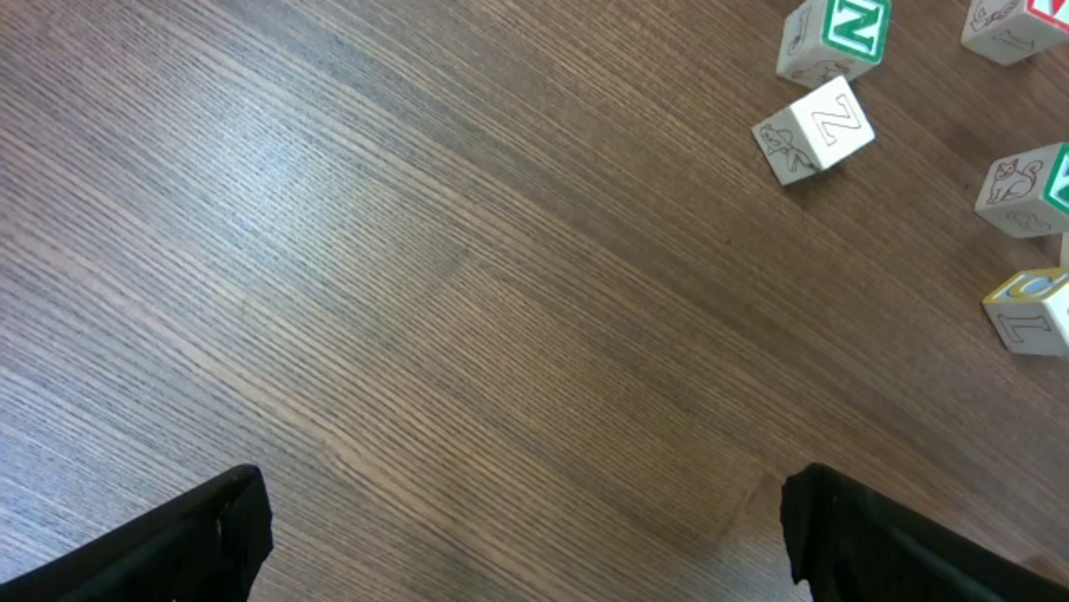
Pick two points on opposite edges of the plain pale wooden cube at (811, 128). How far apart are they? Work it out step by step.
Actual size ≈ 3.0 cm
Opposite edges: (796, 102), (832, 165)
Size in the image = √((832 - 796)² + (165 - 102)²) = 73 px
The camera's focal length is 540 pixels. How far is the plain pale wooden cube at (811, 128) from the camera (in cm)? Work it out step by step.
Distance = focal length × actual size / size in the image = 540 × 3.0 / 73 = 22.2 cm
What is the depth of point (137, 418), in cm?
20.1
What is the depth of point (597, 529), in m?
0.230
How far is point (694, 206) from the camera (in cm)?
24.6
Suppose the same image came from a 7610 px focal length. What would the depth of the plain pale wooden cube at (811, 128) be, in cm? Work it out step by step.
Distance = focal length × actual size / size in the image = 7610 × 3.0 / 73 = 312.7 cm
